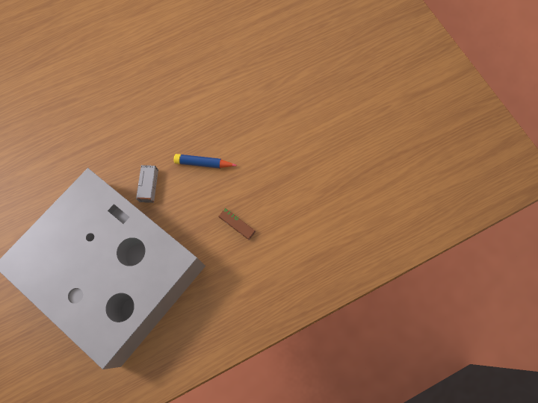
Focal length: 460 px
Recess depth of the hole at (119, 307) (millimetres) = 57
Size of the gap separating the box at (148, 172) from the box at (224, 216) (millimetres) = 99
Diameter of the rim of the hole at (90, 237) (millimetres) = 11
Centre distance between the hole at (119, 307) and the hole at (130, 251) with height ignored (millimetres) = 70
